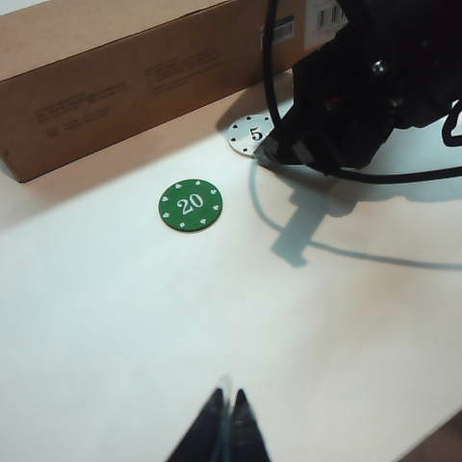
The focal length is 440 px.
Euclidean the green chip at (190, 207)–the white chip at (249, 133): 72 millimeters
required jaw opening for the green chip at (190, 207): 38 millimeters
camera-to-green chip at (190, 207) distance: 261 millimeters
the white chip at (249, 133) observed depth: 296 millimeters
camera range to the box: 260 millimeters
